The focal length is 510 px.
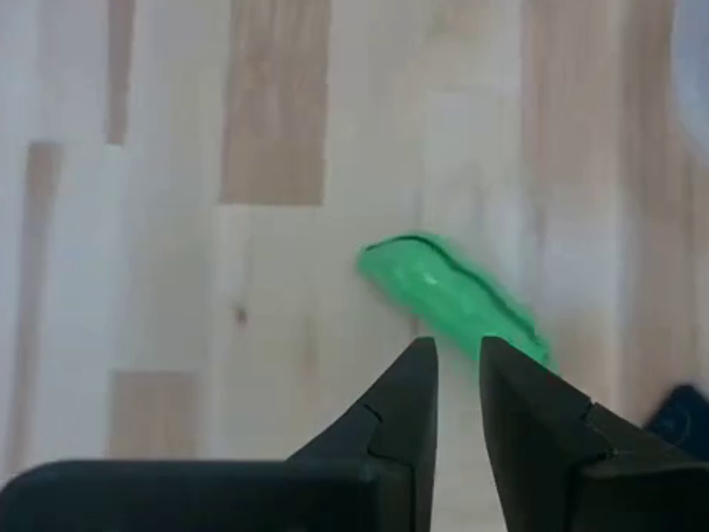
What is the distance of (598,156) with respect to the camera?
0.219m

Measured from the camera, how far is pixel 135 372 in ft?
0.771

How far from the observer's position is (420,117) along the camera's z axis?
22.9 centimetres

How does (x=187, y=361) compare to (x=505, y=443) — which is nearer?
(x=505, y=443)

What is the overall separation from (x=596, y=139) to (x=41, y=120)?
25.2 cm

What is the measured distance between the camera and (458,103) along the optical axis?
228 mm

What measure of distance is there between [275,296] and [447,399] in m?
0.087

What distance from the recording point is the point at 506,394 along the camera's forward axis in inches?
3.18

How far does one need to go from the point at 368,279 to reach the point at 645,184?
13.1 cm

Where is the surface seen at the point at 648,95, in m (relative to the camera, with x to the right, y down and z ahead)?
(0.133, -0.078, 0.219)

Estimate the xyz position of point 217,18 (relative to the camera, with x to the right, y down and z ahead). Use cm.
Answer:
(-6.2, -11.4, 24.3)

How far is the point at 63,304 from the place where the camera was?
24.1 cm

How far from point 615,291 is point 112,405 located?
226 millimetres

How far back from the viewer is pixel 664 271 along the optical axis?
0.212 metres

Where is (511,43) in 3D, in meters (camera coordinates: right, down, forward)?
(0.072, -0.102, 0.227)

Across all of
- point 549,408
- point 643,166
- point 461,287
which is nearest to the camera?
point 549,408

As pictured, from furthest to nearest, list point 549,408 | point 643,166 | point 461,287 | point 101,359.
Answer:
point 101,359 > point 643,166 > point 461,287 > point 549,408

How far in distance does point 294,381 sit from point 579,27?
205 mm

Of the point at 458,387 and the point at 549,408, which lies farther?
the point at 458,387

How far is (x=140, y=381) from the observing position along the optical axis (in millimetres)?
235

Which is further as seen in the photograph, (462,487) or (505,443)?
(462,487)

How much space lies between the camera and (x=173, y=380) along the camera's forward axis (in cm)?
23.3

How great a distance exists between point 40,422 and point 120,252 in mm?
82
